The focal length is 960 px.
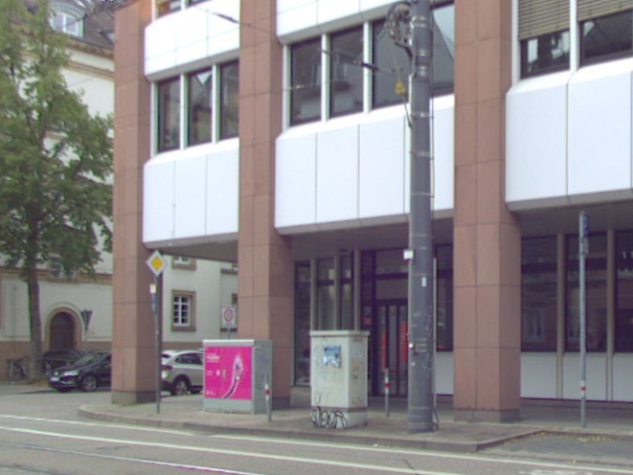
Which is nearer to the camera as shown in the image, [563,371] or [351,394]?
[351,394]

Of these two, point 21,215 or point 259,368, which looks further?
point 21,215

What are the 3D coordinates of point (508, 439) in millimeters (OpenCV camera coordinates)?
(3007, 3050, 14467)

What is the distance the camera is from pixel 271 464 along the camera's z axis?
1242cm

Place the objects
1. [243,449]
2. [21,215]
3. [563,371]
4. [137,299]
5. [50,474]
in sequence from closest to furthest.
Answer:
[50,474], [243,449], [563,371], [137,299], [21,215]

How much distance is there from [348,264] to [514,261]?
9483 millimetres

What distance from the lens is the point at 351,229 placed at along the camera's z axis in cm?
1948

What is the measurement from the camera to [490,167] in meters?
16.9

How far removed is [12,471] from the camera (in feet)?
39.4

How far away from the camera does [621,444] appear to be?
14024 millimetres

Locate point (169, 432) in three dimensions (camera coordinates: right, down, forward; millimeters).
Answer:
(-2857, 3730, 18938)

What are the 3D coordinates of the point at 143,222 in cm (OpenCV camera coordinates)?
(-422, -32, 2442)

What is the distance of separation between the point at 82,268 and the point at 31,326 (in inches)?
208

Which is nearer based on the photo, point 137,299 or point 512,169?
point 512,169

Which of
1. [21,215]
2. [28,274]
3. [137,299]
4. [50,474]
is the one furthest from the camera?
[28,274]

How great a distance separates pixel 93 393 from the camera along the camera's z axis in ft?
111

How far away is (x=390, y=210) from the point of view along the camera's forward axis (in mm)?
18651

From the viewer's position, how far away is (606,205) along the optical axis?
15831 mm

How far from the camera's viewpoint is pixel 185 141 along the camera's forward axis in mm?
23896

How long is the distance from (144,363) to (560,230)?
10866 mm

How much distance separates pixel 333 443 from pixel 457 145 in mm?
5706

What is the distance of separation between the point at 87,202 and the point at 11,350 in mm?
9395

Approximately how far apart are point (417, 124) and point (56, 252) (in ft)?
90.0
